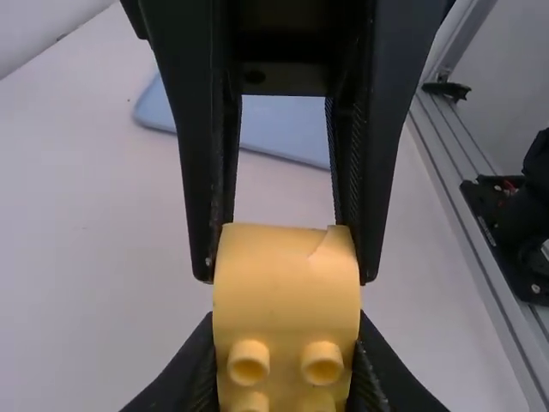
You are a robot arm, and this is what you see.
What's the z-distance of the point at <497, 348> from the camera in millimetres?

368 mm

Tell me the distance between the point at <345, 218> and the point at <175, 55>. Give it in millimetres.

56 mm

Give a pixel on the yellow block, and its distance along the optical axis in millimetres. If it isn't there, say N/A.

<286, 279>, 73 mm

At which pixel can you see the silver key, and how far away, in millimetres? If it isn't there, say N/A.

N/A

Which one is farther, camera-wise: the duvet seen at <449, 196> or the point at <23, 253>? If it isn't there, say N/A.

N/A

